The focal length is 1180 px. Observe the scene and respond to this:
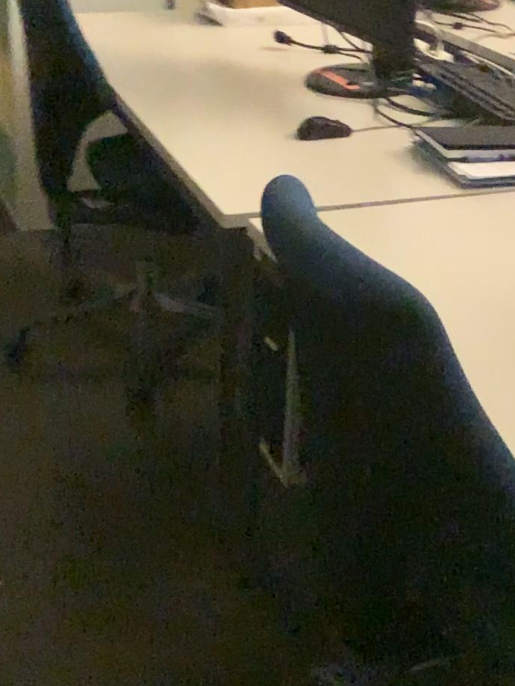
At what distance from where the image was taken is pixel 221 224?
2.08 m

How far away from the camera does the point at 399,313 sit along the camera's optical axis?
1.08m

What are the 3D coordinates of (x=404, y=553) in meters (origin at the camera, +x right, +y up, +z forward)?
(0.18, -0.26, 1.46)

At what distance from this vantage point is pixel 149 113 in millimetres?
2404

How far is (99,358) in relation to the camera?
2993 millimetres

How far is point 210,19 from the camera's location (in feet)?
10.8

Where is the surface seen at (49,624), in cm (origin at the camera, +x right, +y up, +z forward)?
(-37, -50, 210)

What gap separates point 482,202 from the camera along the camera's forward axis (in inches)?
80.2

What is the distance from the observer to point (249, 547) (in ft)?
7.63

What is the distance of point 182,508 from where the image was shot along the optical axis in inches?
96.1

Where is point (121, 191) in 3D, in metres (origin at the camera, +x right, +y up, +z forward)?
(-0.32, 0.36, 2.77)

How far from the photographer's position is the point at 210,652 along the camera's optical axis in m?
2.07
